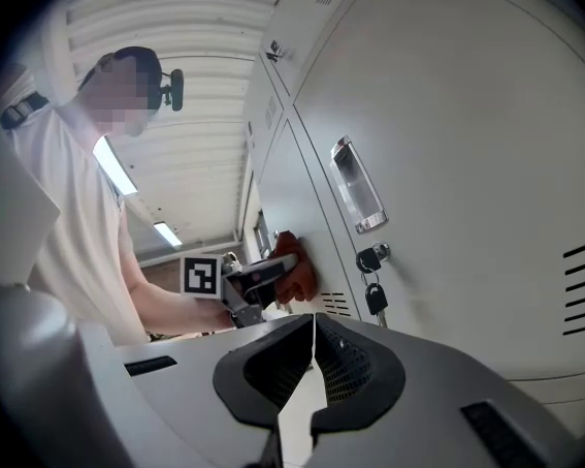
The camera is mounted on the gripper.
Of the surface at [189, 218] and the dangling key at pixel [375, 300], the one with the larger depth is the surface at [189, 218].
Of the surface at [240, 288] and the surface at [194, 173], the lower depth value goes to the surface at [240, 288].
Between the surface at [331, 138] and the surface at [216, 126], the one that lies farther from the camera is the surface at [216, 126].
